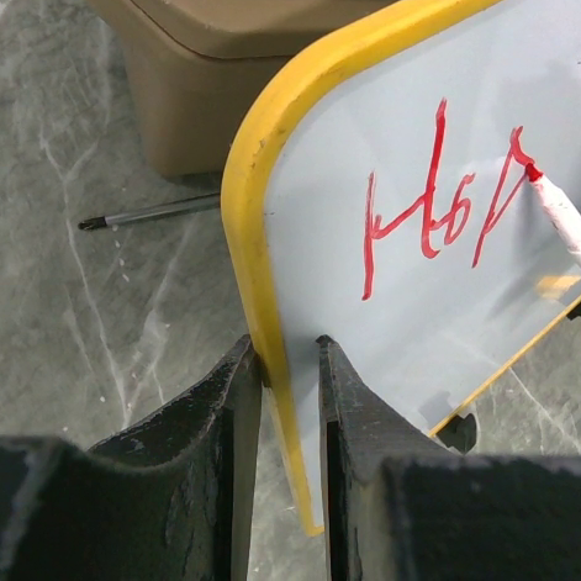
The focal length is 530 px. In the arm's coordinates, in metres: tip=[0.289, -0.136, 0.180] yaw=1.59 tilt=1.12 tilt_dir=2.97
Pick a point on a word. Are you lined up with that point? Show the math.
Word: at (375, 232)
Where the gripper would land if lowered straight down: (199, 371)
Error right in the picture ≈ 0.009 m
Error up in the picture ≈ 0.026 m
Picture right, in the arm's axes = (cos(yaw), sin(yaw)) = (cos(1.59), sin(1.59)) = (-0.019, 1.000)
Picture up, in the arm's axes = (-sin(yaw), cos(yaw)) = (-1.000, -0.019)
Move = error right · picture right + error up · picture up = 0.009 · (-0.019, 1.000) + 0.026 · (-1.000, -0.019) = (-0.026, 0.009) m
Goal = tip + move = (0.289, -0.136) + (-0.026, 0.009) = (0.263, -0.127) m
Distance to move = √((-0.026)² + 0.009²) = 0.028 m
Lined up (within 0.02 m)? 0.028 ≥ 0.02, so no
